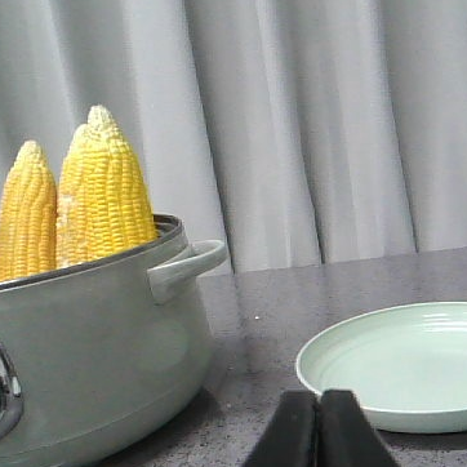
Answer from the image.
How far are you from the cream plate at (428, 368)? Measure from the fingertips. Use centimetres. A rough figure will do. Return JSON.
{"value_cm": 38}
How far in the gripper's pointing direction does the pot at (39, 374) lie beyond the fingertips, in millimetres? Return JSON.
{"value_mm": 226}
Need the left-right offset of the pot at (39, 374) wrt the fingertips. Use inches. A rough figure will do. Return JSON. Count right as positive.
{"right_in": -6}
